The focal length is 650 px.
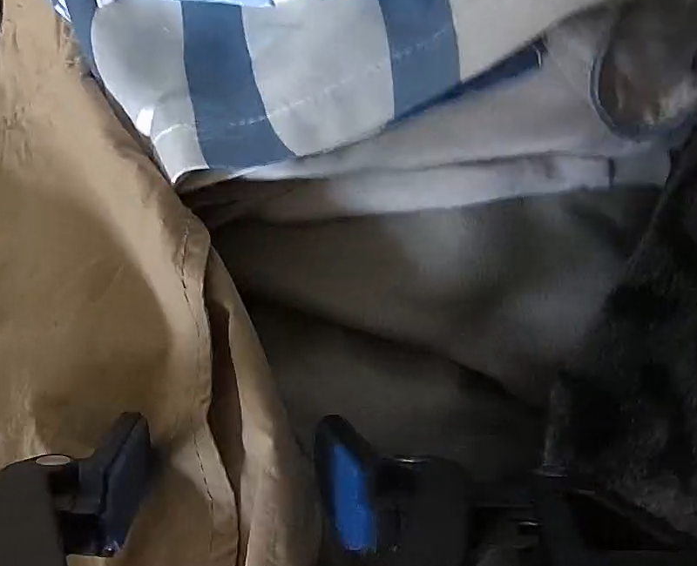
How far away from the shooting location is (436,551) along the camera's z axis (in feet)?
0.251

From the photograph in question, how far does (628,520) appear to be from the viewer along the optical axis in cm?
8.2

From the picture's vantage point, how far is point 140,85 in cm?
15.9

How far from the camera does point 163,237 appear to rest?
14.8 centimetres

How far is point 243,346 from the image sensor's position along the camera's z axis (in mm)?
137

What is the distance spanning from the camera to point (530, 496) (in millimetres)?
92

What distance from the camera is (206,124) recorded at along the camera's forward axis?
0.156m

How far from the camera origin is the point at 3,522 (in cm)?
7.4

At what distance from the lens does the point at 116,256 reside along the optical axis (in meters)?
0.164

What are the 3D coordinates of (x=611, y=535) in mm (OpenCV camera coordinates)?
(38, 35, 82)
